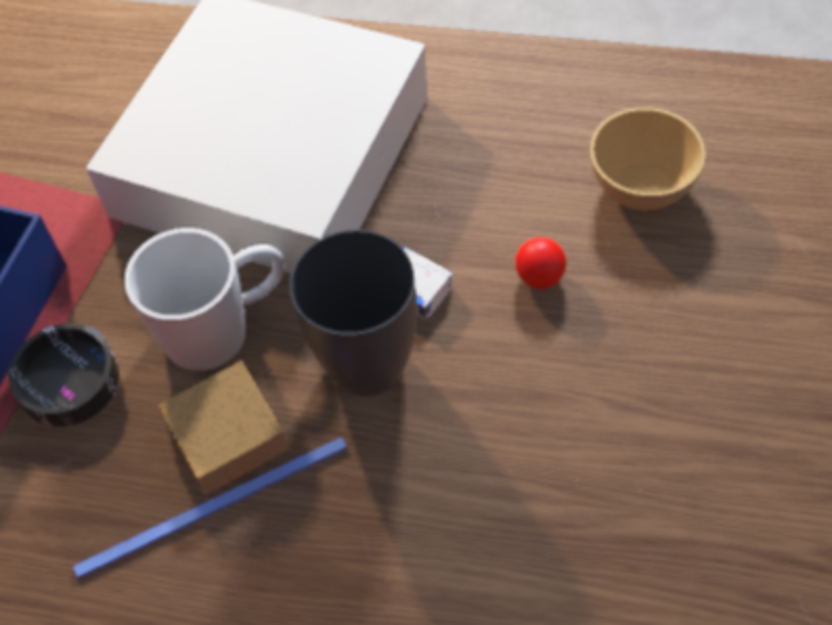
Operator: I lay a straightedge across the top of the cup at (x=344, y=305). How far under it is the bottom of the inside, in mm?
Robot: 121
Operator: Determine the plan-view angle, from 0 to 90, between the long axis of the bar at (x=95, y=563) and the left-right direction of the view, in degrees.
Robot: 27
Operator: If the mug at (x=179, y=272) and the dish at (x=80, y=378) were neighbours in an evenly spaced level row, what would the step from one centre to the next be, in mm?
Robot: 115
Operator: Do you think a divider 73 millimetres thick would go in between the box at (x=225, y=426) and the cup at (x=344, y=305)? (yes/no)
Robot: No.
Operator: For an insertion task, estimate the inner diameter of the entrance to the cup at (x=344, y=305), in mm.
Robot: 89
